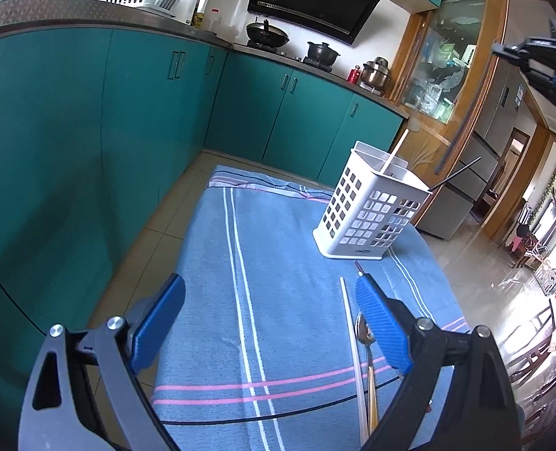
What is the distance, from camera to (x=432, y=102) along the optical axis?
1130 mm

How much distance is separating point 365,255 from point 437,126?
124.5 centimetres

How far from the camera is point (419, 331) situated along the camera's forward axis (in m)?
0.066

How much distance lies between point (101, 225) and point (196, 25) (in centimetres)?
146.9

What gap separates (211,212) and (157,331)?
29.0 centimetres

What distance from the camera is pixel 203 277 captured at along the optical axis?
0.858ft

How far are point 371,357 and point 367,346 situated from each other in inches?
0.66

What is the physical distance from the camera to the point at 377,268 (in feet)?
1.260

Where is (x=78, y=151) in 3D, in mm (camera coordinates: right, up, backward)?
(-394, 140, -317)

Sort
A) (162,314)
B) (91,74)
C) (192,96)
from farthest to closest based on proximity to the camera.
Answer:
(192,96) > (91,74) > (162,314)

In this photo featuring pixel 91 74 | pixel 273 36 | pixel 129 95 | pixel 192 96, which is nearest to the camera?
pixel 91 74

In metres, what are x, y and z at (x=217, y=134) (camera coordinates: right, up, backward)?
(-0.415, 0.622, -1.471)

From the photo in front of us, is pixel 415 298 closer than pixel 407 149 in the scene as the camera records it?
Yes

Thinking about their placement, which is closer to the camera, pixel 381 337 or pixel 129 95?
pixel 381 337

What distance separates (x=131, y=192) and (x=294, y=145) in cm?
115.5

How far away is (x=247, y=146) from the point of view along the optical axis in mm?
1537

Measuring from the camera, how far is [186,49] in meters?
0.606

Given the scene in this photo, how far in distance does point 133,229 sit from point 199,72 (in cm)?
73.4

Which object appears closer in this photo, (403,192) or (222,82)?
(403,192)

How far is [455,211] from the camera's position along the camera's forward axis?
5.365 ft

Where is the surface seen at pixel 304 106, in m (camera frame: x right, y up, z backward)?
(0.178, 0.760, -1.359)

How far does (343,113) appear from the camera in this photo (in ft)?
4.517

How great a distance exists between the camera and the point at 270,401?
174mm
